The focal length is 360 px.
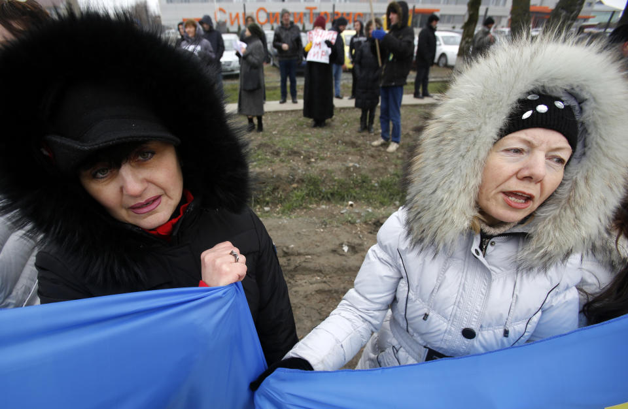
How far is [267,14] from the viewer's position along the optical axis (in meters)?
33.7

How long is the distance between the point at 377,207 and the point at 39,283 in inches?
165

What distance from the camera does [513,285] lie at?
1313mm

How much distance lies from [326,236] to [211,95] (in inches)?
117

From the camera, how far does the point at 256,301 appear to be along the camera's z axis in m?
1.42

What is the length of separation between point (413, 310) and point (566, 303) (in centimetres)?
55

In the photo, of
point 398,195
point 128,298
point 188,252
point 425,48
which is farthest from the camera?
point 425,48

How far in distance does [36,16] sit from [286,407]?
4.97 ft

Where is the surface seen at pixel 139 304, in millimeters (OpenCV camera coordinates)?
(-516, 294, 1051)

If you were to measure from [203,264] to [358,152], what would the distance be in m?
5.39

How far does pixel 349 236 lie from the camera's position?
414cm

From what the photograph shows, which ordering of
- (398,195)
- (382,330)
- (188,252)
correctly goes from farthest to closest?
(398,195)
(382,330)
(188,252)

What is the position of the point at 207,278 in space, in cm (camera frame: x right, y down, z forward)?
(-36, 25, 120)

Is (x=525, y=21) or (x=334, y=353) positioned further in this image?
(x=525, y=21)

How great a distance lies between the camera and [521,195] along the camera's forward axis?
1237 mm

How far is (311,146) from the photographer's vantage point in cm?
657

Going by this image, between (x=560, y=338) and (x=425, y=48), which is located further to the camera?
(x=425, y=48)

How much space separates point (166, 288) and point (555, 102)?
148 centimetres

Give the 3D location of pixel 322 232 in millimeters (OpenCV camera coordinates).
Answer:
(104, 328, 4207)

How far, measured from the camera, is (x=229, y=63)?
13.4 m

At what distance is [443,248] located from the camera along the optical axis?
136 centimetres

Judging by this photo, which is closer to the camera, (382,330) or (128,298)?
(128,298)

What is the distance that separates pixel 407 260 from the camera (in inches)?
55.4
